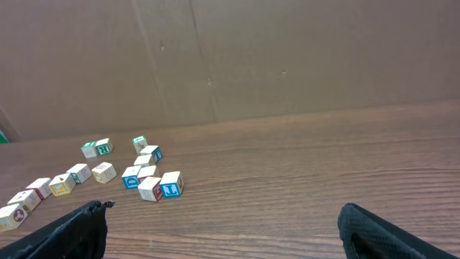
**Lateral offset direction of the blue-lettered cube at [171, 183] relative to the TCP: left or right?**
left

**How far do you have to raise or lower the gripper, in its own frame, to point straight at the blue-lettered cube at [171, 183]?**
Down by 6.8 inches

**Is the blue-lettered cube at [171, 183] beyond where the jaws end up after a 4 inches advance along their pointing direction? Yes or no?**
Yes

